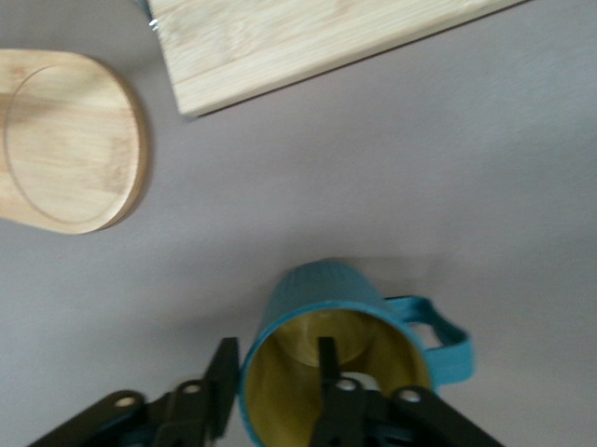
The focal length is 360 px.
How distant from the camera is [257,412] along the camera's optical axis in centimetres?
15.9

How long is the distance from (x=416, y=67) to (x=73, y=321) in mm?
329

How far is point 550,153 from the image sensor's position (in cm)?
20.6

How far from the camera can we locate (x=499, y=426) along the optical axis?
0.236 metres

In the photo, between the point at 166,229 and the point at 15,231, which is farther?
the point at 15,231

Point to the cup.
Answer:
[341, 358]

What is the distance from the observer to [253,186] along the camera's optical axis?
24.9cm

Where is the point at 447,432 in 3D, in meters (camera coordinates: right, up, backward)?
(0.038, -0.054, -0.092)

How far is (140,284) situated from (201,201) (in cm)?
8.7

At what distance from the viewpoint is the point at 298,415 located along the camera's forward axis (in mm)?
183

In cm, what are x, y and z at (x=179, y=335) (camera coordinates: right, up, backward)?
(-9.5, -8.7, -28.3)

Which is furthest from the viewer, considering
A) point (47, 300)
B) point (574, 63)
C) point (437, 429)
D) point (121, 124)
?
point (47, 300)

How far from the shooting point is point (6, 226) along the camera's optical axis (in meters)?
0.307

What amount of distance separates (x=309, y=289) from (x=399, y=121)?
0.394 ft

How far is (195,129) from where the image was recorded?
253 millimetres

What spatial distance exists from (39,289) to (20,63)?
181mm

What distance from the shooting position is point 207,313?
0.898 ft

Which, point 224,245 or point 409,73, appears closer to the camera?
point 409,73
